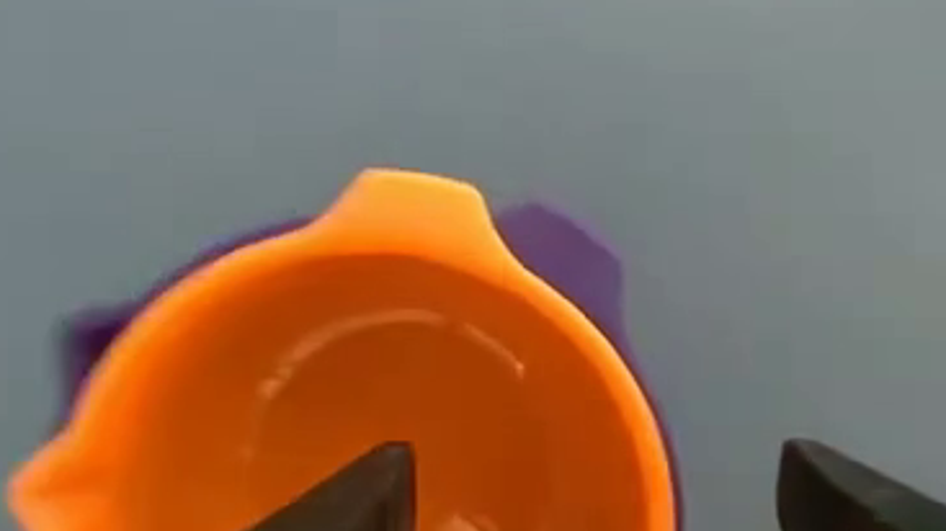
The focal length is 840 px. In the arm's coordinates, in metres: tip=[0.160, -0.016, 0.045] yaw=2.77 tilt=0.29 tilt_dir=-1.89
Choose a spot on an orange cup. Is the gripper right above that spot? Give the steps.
Orange cup: at (364, 333)
Going straight down, the gripper lands at: (612, 488)
Offset right in the image ≈ -0.040 m
Offset up in the image ≈ 0.019 m
Image right, in the arm's axes = (cos(yaw), sin(yaw)) = (cos(2.77), sin(2.77)) = (-0.932, 0.363)
Image up, in the arm's axes = (-sin(yaw), cos(yaw)) = (-0.363, -0.932)
Move = offset right × image right + offset up × image up = -0.040 × (-0.932, 0.363) + 0.019 × (-0.363, -0.932) = (0.030, -0.032) m
New position = tip + move = (0.160, -0.016) + (0.030, -0.032) = (0.190, -0.048) m
Distance to move = √(0.030² + (-0.032)²) = 0.044 m
Lined up (within 0.02 m)? 0.044 ≥ 0.02, so no
